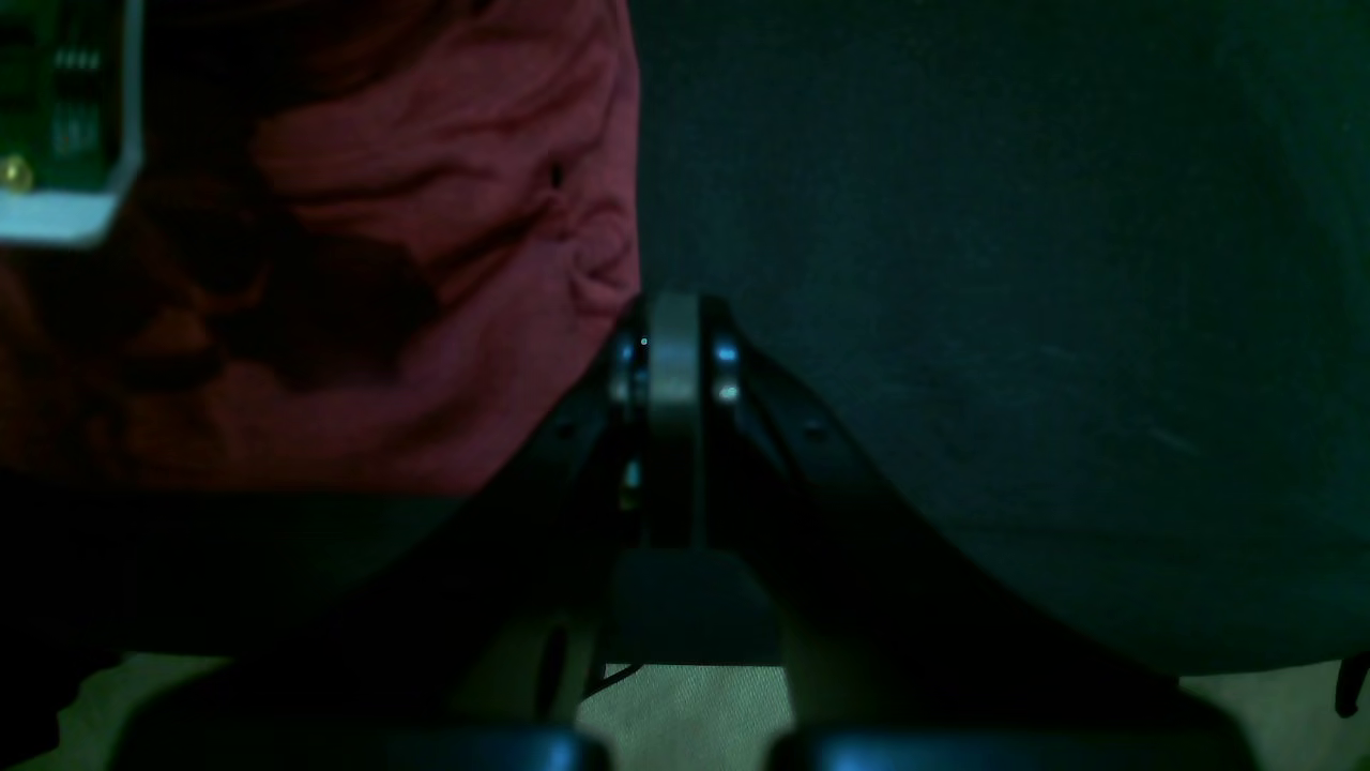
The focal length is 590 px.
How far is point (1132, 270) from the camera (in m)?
0.213
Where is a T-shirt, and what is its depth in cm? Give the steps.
Pixel: (325, 328)
Endpoints: (102, 247), (636, 247)
Size in the image = 636 - 102 = 534 px
Actual size ~ 16.6 cm
Distance = focal length * actual size / size in the image = 590 * 16.6 / 534 = 18.3 cm
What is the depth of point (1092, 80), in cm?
20.5
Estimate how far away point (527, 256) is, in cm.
19.1
